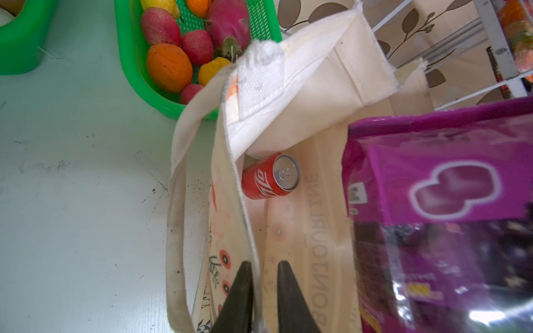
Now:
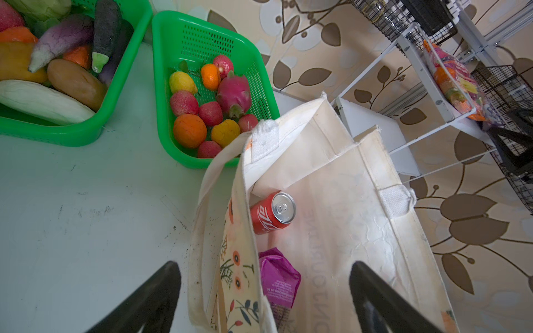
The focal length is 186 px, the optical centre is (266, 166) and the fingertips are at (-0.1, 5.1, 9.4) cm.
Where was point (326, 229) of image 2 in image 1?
[331, 197]
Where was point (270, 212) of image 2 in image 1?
[270, 178]
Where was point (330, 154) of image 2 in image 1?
[355, 104]
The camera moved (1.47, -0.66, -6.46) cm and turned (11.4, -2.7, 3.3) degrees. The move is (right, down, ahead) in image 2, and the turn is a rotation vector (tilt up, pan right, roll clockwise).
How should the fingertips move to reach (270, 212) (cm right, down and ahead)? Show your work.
In image 1: (270, 178)
Lens distortion: small
Corrected for the turn = (270, 178) rotated by (-11.4, 2.7, -3.3) degrees = (281, 216)
Disparity in x = 281 - 270 = 11 px
Pixels from centre = 281 - 266 = 15 px
Depth = (focal length × move right - pixels from centre × move ahead) / disparity = (186 × 1.47 - 15 × (-6.46)) / 11 = (273.42 - (-96.9)) / 11 = 370.32 / 11 = 33.7 cm
Right of the camera ≈ 0.7 cm
Down from the camera ≈ 7.9 cm
From the fingertips = (right, down, depth) - fingertips = (0.7, 7.9, 33.7) - (-0.1, 5.1, 9.4) = (0.8, 2.8, 24.3) cm
Between the fingers? no
